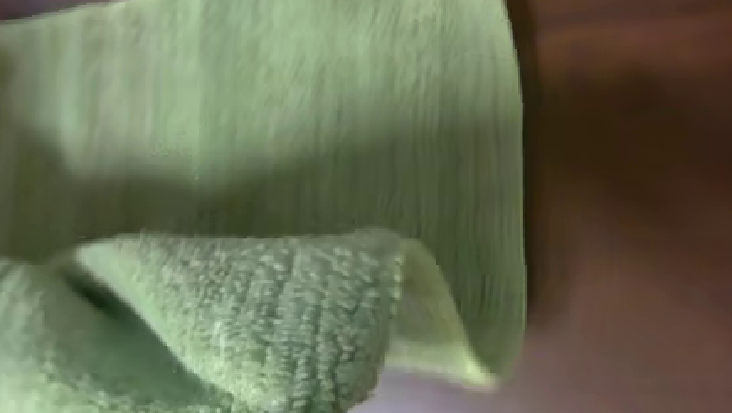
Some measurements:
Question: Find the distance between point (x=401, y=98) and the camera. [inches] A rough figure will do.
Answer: 7in, roughly.

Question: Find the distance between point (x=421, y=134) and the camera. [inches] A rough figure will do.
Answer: 7in, roughly.

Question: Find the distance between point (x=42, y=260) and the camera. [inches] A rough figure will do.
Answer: 10in, roughly.

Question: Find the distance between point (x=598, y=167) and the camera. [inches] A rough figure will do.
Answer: 7in, roughly.

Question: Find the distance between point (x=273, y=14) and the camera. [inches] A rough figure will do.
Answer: 8in, roughly.

